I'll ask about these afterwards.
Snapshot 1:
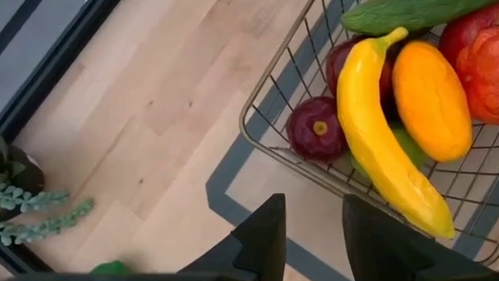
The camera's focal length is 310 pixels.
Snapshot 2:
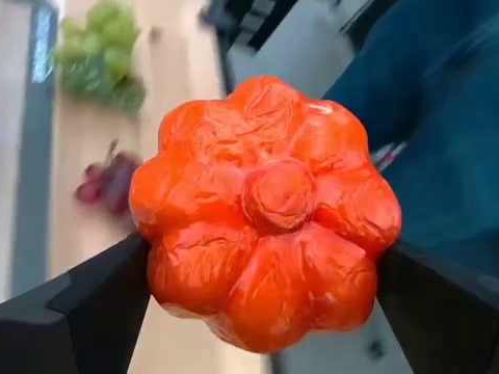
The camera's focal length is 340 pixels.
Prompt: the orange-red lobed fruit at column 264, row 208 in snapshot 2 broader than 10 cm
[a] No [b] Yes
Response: a

